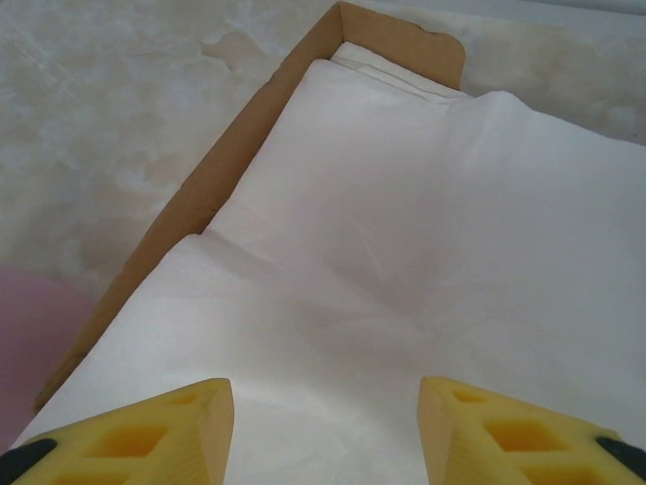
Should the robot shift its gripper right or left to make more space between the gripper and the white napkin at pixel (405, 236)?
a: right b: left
b
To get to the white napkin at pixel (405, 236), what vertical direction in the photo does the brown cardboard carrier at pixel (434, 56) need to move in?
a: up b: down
b
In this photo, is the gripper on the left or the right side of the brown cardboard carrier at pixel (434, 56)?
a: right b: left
b
